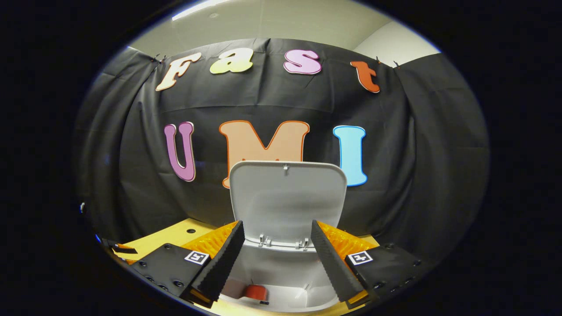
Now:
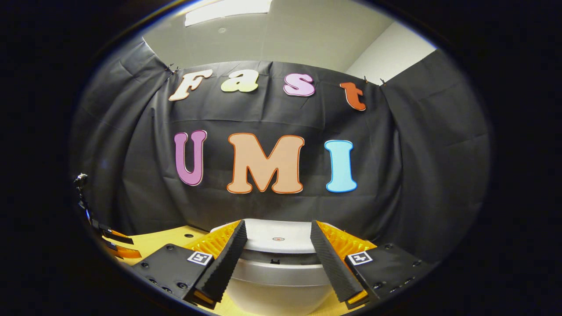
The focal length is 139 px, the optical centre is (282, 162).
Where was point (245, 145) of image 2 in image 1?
[239, 135]
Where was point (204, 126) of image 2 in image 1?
[193, 114]
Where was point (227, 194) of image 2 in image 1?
[224, 189]
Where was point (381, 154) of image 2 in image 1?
[395, 144]
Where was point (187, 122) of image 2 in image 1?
[175, 112]
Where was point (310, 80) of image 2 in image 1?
[315, 57]
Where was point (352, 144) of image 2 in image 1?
[364, 130]
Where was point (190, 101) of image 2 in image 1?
[177, 89]
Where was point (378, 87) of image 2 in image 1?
[392, 70]
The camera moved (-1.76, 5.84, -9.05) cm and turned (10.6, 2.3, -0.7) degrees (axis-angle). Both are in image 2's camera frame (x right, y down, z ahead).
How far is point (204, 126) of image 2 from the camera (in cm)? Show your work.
Same point in image 1: (193, 114)
Lens distortion: too large to triangulate
Depth by eye ≈ 59.5 cm
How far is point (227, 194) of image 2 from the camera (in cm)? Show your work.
Same point in image 1: (224, 189)
Lens distortion: too large to triangulate
Depth by eye ≈ 60.4 cm
